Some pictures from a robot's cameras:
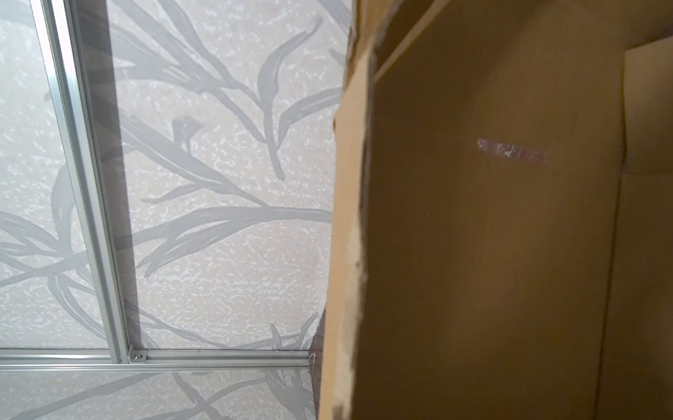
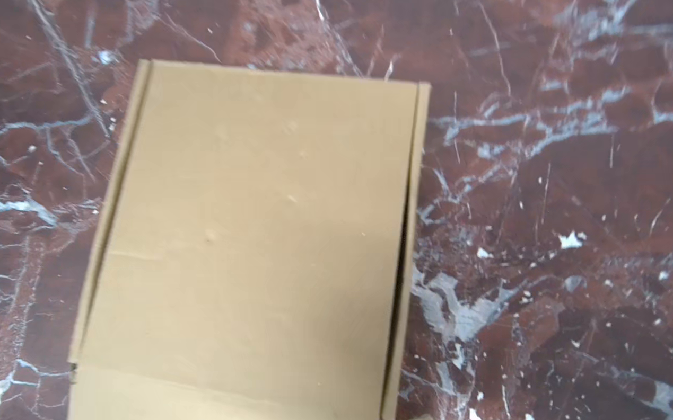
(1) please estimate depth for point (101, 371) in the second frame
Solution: The camera is 6.4 inches from point (101, 371) in the second frame.
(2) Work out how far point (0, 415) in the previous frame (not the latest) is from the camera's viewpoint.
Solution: Roughly 24.1 inches from the viewpoint.
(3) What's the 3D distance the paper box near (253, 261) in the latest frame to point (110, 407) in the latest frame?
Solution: Just about 3.6 inches.
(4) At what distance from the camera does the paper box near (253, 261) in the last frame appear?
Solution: Approximately 6.7 inches.
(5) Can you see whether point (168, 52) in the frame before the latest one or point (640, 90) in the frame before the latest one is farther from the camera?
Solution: It would be point (168, 52) in the frame before the latest one.
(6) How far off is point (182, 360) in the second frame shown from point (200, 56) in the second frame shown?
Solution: They're about 7.7 inches apart.
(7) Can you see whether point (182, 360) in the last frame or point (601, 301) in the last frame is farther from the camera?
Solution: It would be point (601, 301) in the last frame.
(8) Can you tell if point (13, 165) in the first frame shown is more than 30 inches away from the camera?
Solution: Nope.
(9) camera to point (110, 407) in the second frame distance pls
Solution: Point (110, 407) in the second frame sits about 6.3 inches away.
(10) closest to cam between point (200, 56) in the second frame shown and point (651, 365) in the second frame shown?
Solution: Point (651, 365) in the second frame shown is nearer.
